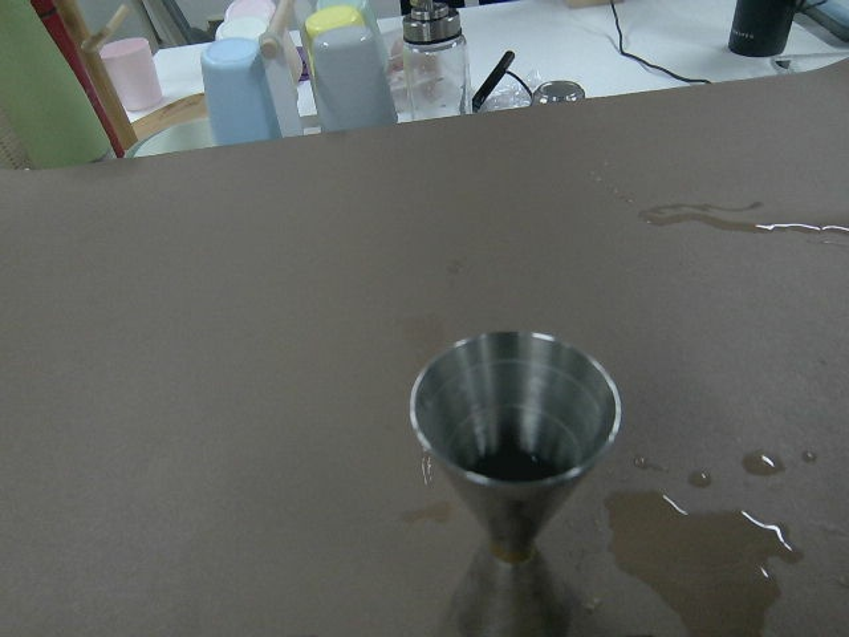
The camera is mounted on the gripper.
**Question:** What does the jigger cup measure across? No need to be exact. Answer in a sentence.
**Answer:** The real-world width of the jigger cup is close to 4 cm.

**Question:** How far back from the lens is the jigger cup? No need to be exact. Answer in a sentence.
**Answer:** The camera is separated from the jigger cup by 17 cm.

